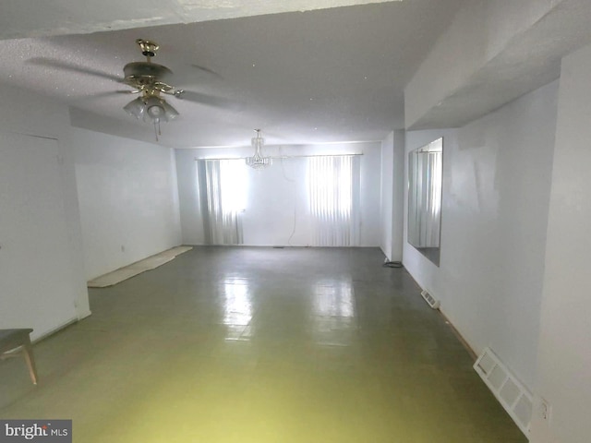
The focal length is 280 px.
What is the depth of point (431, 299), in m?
3.36
